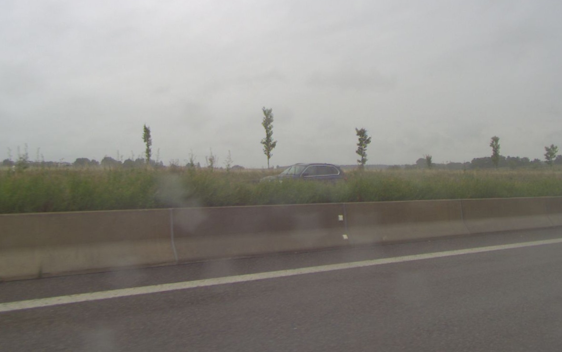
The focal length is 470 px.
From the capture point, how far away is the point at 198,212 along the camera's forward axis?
24.1ft

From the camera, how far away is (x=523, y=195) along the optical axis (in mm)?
12588

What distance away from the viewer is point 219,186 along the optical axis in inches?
313

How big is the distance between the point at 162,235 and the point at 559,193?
11.6 metres

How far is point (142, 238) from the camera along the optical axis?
22.2 feet

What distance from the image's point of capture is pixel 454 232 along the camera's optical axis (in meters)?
10.7

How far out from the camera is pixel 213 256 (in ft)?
23.6

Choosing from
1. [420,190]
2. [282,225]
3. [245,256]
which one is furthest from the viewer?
[420,190]

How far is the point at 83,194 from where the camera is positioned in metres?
6.67

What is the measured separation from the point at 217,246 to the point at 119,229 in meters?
1.55

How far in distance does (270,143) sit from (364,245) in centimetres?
2915

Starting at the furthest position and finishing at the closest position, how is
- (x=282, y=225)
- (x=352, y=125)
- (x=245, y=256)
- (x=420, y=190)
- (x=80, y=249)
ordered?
(x=352, y=125)
(x=420, y=190)
(x=282, y=225)
(x=245, y=256)
(x=80, y=249)

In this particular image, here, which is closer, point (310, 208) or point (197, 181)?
point (197, 181)

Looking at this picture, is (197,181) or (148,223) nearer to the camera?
(148,223)

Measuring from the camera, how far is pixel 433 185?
11.2 metres

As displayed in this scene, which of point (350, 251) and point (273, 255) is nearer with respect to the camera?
point (273, 255)

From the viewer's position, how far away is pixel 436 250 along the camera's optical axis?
8.47 metres

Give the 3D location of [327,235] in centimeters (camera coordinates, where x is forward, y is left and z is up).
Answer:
(872, -84, -104)

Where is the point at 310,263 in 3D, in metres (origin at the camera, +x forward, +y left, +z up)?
(7.11, -0.43, -1.25)

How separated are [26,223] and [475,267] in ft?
20.6

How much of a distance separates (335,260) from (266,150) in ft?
101

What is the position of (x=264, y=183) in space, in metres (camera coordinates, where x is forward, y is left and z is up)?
(8.83, 0.34, -0.15)

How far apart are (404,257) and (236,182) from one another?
306cm
